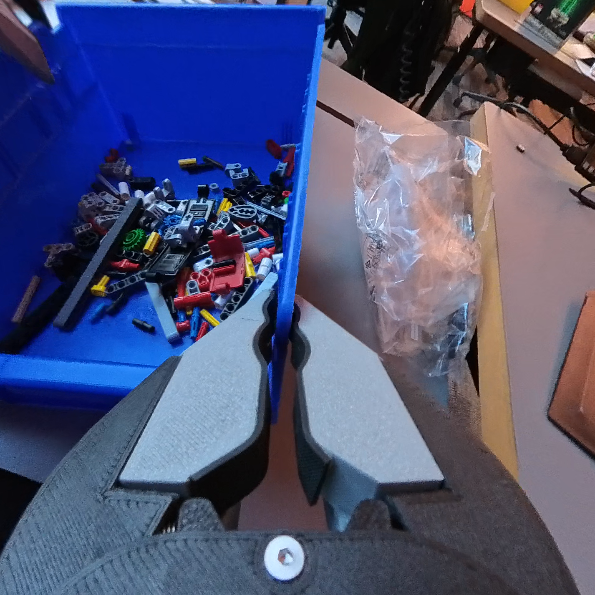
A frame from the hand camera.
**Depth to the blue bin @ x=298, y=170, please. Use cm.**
The depth of the blue bin @ x=298, y=170 is 16.8 centimeters.

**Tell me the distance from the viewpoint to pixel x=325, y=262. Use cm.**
From where the picture was taken, pixel x=325, y=262 is about 37.0 centimeters away.

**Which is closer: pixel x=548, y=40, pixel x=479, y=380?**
Of pixel x=548, y=40 and pixel x=479, y=380, nearest the camera position is pixel x=479, y=380.

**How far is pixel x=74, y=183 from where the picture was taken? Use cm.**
The z-distance from the camera to pixel x=74, y=183 is 28.2 centimeters.

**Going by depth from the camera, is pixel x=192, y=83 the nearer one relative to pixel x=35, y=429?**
Nope

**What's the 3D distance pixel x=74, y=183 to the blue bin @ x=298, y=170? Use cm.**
A straight line from pixel x=74, y=183 to the blue bin @ x=298, y=170 would be 22.2 centimeters long.

